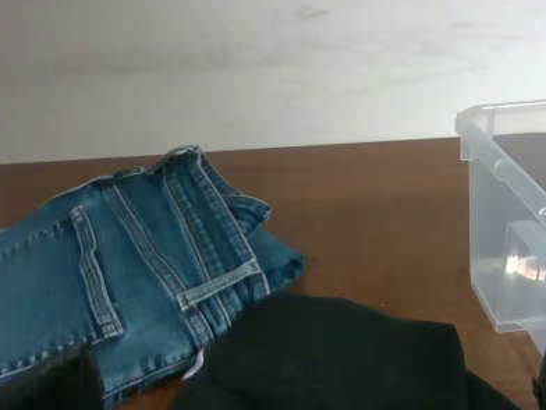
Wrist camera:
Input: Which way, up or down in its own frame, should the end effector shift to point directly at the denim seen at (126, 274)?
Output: down
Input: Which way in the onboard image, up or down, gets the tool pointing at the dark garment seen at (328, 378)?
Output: down
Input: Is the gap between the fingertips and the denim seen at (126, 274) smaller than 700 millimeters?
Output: yes
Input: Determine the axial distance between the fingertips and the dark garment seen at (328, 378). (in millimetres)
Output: 112 millimeters
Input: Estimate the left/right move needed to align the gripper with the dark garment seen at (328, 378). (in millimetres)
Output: right by 2 millimeters
